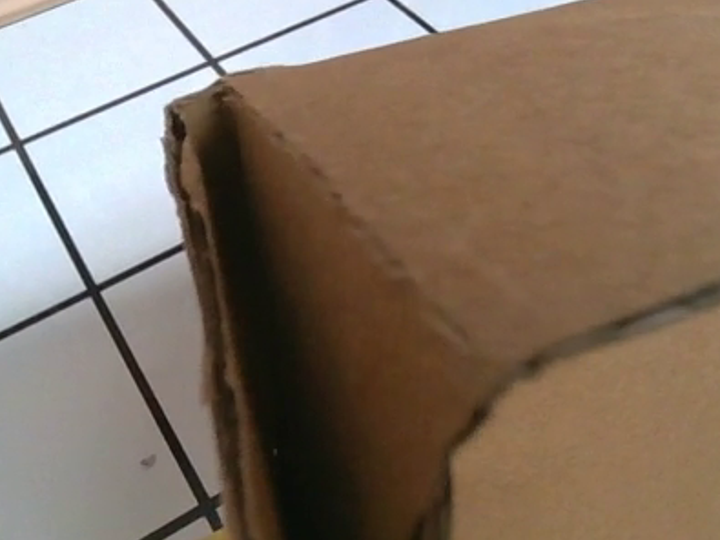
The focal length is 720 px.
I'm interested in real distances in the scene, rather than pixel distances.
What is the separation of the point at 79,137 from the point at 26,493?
16.8 centimetres

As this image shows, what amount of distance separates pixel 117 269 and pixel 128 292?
13 mm

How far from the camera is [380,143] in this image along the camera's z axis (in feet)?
0.252

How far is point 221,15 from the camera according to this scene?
0.377 m

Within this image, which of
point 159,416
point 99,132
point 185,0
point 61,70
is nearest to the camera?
point 159,416

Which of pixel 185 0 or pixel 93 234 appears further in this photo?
pixel 185 0

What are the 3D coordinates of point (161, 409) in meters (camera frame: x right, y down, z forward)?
(-0.067, 0.047, 0.237)

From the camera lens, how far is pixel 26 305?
26.5cm

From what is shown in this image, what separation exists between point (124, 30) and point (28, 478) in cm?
24.4

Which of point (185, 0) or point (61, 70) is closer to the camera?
point (61, 70)

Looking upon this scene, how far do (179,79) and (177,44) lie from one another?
0.028 metres

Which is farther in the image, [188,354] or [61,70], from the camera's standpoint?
[61,70]

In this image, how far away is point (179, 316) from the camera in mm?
260

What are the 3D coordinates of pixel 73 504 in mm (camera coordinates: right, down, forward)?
(-89, 73, 216)

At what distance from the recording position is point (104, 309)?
26.3 centimetres

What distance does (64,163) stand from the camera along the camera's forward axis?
31.3 cm

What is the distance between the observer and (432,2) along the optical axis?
14.80 inches

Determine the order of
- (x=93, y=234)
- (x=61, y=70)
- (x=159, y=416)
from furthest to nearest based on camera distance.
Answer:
1. (x=61, y=70)
2. (x=93, y=234)
3. (x=159, y=416)

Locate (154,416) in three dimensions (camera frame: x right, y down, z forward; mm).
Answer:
(-68, 49, 235)

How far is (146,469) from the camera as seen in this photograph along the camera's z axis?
0.223 m

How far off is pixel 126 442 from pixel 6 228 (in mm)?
118

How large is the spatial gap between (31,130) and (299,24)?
0.465ft

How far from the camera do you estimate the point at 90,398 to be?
240 mm
